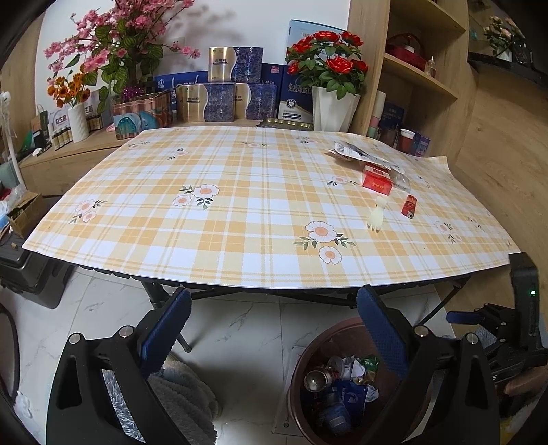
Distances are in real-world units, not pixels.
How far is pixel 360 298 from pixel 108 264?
23.7 centimetres

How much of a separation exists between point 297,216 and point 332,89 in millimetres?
489

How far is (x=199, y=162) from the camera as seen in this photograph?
1.224ft

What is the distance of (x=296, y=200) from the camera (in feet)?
0.993

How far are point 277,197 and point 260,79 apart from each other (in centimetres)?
67.3

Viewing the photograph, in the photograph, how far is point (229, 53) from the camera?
595mm

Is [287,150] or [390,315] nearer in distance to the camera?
[390,315]

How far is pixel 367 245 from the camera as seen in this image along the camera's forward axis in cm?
24.5

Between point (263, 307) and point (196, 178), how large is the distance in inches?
20.56

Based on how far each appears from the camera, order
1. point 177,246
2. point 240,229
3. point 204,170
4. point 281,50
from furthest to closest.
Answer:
point 281,50 → point 204,170 → point 240,229 → point 177,246

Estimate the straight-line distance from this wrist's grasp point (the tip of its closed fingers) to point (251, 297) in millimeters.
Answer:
632

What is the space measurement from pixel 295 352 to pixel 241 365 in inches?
6.75

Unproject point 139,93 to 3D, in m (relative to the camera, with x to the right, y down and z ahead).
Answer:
(-0.608, -0.614, 0.679)

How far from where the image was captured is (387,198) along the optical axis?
1.151ft

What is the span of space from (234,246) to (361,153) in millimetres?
338

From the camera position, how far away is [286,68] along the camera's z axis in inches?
27.50

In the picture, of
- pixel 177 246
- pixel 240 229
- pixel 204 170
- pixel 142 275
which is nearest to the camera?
pixel 142 275

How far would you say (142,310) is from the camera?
594 millimetres

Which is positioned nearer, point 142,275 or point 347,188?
point 142,275

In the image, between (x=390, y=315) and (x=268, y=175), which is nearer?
(x=390, y=315)

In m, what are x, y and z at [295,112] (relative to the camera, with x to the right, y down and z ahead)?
(0.104, -0.513, 0.837)

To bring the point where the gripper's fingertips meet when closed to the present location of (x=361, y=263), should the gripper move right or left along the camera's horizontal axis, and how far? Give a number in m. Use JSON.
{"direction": "right", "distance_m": 0.101}

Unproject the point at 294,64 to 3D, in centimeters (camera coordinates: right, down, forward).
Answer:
(7.7, -57.9, 57.9)

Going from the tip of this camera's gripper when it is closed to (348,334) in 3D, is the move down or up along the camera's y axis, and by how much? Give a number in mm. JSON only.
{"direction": "down", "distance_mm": 164}

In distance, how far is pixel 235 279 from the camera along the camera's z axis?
0.189 metres

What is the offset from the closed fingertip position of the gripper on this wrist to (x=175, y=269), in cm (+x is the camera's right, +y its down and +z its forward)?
(-9.4, 0.6, 5.7)

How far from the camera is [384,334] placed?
0.073 meters
